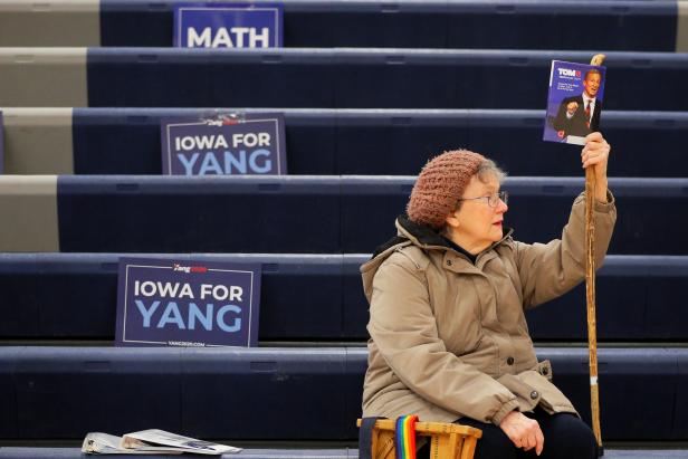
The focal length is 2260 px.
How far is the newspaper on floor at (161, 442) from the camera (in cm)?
480.1
